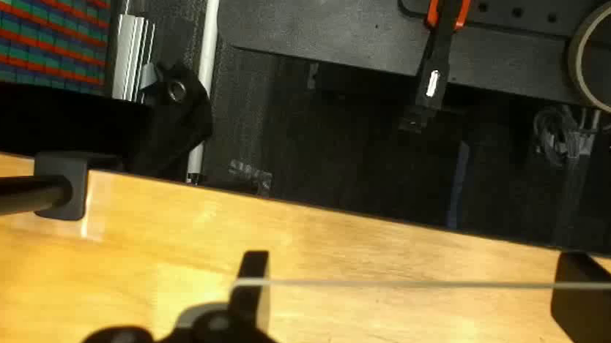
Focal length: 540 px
### Which is closer: the tape roll, pixel x=530, y=325?
Pixel x=530, y=325

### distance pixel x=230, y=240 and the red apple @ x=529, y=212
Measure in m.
Not in this picture

